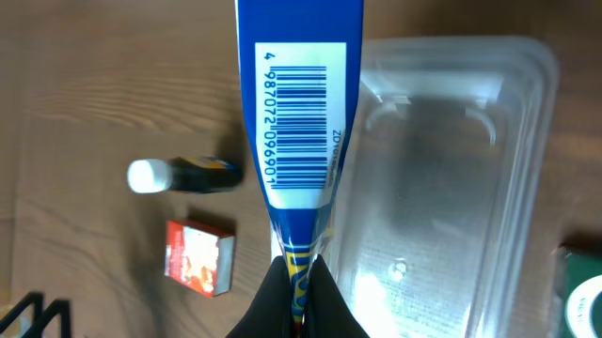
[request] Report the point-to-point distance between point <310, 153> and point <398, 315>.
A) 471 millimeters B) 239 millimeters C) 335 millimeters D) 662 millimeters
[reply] B) 239 millimeters
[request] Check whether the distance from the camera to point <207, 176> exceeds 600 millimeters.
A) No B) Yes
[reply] A) No
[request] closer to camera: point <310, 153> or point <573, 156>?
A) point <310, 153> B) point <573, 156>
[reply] A) point <310, 153>
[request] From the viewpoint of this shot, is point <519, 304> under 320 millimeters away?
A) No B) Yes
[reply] B) Yes
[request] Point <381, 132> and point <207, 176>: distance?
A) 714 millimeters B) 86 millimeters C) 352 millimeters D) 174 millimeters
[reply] D) 174 millimeters
